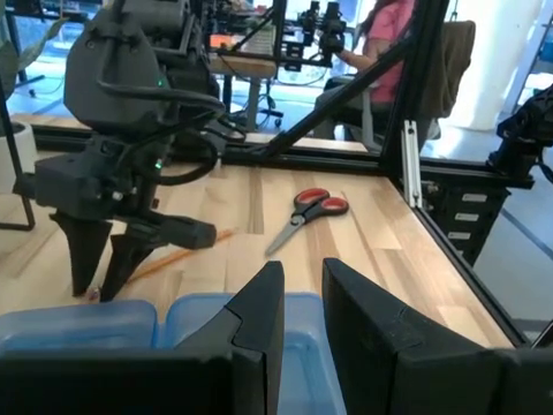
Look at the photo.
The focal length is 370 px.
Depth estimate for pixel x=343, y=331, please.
~83 millimetres
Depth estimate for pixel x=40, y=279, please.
~357 millimetres
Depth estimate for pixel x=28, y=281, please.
~353 millimetres
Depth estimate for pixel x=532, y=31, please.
~3505 millimetres
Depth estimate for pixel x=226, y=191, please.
~568 millimetres
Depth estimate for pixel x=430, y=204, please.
~712 millimetres
